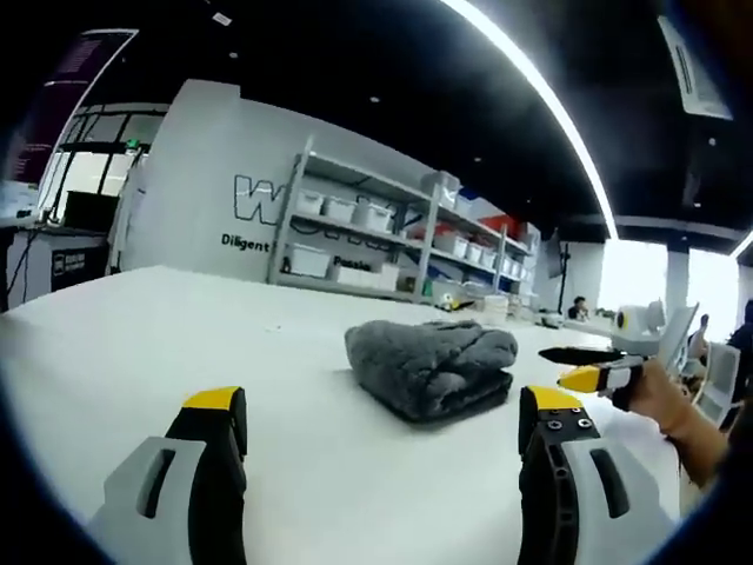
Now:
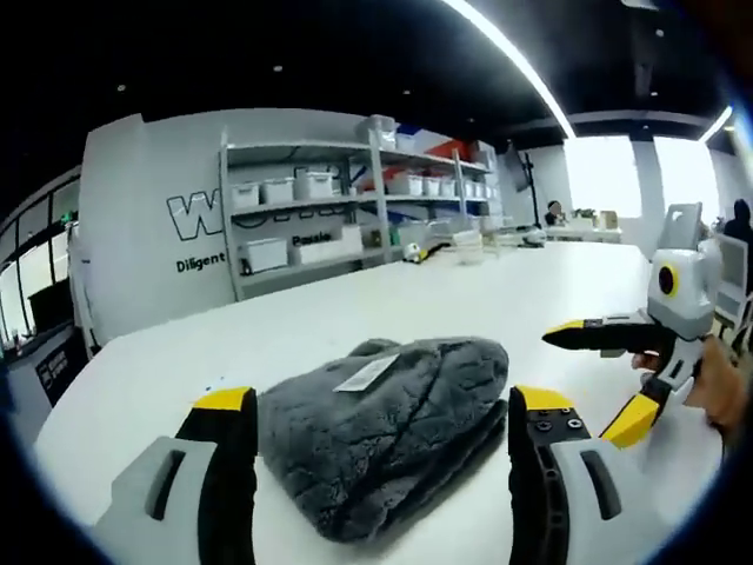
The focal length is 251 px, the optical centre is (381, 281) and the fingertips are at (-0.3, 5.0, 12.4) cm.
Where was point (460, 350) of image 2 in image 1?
[493, 331]
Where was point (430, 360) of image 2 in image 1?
[478, 328]
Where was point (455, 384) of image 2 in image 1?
[490, 342]
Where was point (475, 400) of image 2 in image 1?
[499, 354]
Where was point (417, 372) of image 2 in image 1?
[472, 329]
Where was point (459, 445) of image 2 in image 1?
[486, 380]
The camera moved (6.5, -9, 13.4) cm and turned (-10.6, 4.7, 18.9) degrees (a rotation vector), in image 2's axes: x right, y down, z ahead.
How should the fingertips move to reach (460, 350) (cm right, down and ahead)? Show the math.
Match in image 1: (493, 331)
Lens distortion: small
With the camera's turn undone = (493, 331) rotated by (10.6, -4.7, -18.9) degrees = (471, 250)
Disparity in y = 250 − 350 = -100 px
Pixels from centre = 250 − 281 = -31 px
Depth = (focal length × move down − pixels from centre × move ahead) / disparity = (251 × (-9) − (-31) × 13.4) / (-100) = (-2259 − (-415.4)) / (-100) = -1843.6 / (-100) = 18.4 cm
Right of the camera ≈ 6.2 cm
Down from the camera ≈ 5.4 cm
From the fingertips = (right, down, depth) − fingertips = (6.2, 5.4, 18.4) − (-0.3, 5.0, 12.4) = (6.5, 0.4, 6.0) cm
Between the fingers? no
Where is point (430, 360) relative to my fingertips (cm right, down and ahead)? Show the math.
Match in image 1: (478, 328)
Lens distortion: small
With the camera's turn undone = (478, 328) rotated by (10.6, -4.7, -18.9) degrees = (457, 252)
Disparity in y = 252 − 360 = -108 px
Pixels from centre = 252 − 281 = -29 px
Depth = (focal length × move down − pixels from centre × move ahead) / disparity = (251 × (-9) − (-29) × 13.4) / (-108) = (-2259 − (-388.6)) / (-108) = -1870.4 / (-108) = 17.3 cm
Right of the camera ≈ 3.5 cm
Down from the camera ≈ 5.7 cm
From the fingertips = (right, down, depth) − fingertips = (3.5, 5.7, 17.3) − (-0.3, 5.0, 12.4) = (3.8, 0.7, 4.9) cm
Between the fingers? no
